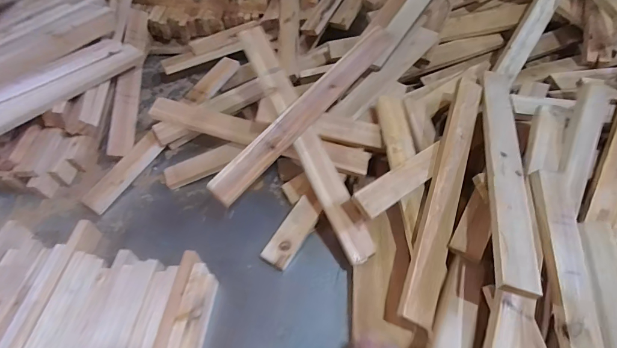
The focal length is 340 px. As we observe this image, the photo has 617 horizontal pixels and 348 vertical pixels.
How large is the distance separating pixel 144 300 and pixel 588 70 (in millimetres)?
1070

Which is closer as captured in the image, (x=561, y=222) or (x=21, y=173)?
(x=561, y=222)

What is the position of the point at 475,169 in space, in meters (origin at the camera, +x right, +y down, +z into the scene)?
(0.304, -0.008, 0.616)

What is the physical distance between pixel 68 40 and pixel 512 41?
100.2 centimetres

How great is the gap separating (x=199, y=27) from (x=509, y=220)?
3.044 ft

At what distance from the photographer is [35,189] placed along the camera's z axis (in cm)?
68.6

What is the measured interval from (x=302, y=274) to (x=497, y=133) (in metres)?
0.43

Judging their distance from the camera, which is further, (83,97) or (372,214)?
(83,97)

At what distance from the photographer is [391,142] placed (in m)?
0.67

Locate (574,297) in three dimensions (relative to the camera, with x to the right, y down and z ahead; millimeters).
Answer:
(376, 175, 482)

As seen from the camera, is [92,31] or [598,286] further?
[92,31]

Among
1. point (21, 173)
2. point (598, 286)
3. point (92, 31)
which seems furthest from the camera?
point (92, 31)

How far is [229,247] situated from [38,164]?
43.1cm

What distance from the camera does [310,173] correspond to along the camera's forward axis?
0.62m

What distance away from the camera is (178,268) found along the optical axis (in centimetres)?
57.0

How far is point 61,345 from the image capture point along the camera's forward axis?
0.51 m

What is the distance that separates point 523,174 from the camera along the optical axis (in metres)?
0.57

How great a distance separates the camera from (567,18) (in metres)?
0.86

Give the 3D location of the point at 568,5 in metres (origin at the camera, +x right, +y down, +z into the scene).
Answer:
(0.653, -0.423, 0.853)

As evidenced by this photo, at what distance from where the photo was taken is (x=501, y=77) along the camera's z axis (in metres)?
0.78

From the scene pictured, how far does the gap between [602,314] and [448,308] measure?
223mm

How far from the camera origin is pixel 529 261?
18.07 inches

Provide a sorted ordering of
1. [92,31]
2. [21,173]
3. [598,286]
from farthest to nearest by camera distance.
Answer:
[92,31], [21,173], [598,286]
